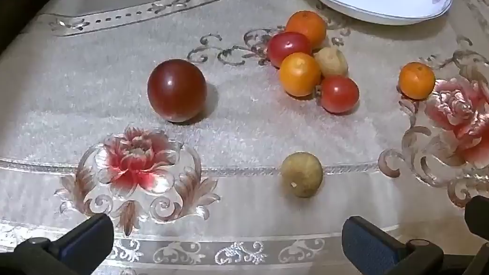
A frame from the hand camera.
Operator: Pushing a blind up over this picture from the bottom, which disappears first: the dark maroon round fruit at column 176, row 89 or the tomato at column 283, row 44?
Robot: the dark maroon round fruit
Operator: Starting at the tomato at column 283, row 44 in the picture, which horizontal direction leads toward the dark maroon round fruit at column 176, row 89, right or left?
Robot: left
